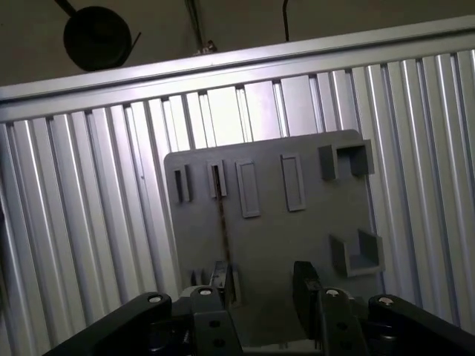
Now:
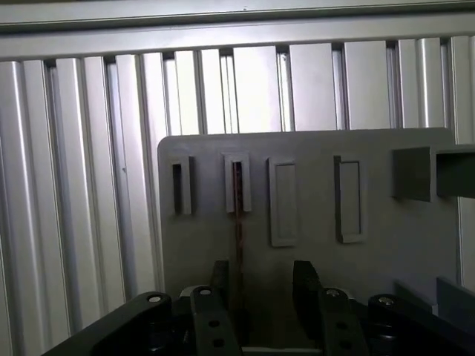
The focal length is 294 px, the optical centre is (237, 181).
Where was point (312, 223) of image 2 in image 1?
[269, 200]
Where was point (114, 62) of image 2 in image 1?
[130, 107]
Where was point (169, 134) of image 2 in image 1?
[170, 151]
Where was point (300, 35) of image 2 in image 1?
[250, 77]
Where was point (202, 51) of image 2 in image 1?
[187, 94]
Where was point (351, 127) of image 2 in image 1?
[290, 135]
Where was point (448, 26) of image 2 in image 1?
[349, 61]
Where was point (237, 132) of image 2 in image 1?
[215, 146]
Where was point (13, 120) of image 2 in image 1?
[68, 152]
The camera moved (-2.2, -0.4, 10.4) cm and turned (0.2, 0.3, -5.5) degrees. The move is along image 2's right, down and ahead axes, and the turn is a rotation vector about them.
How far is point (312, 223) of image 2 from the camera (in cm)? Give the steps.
Same point in image 1: (269, 200)
Lens distortion: small
With the camera's turn undone = (269, 200) rotated by (-0.2, -0.3, 5.5) degrees = (265, 204)
Parallax in x = 265 - 312 = -47 px
Pixels from centre = 265 - 237 = 28 px
Depth = (focal length × move right - pixels from centre × move ahead) / parallax = (294 × (-2.2) - 28 × 10.4) / (-47) = (-646.8 - 291.2) / (-47) = -938 / (-47) = 20.0 cm
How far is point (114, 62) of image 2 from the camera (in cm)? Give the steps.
Same point in image 1: (130, 107)
Lens distortion: small
With the camera's turn undone = (130, 107) rotated by (-0.2, -0.3, 5.5) degrees = (136, 98)
Parallax in y = 98 - 62 = 36 px
Pixels from centre = 98 - 181 = -83 px
Depth = (focal length × move down - pixels from centre × move ahead) / parallax = (294 × (-0.4) - (-83) × 10.4) / 36 = (-117.6 - (-863.2)) / 36 = 745.6 / 36 = 20.7 cm
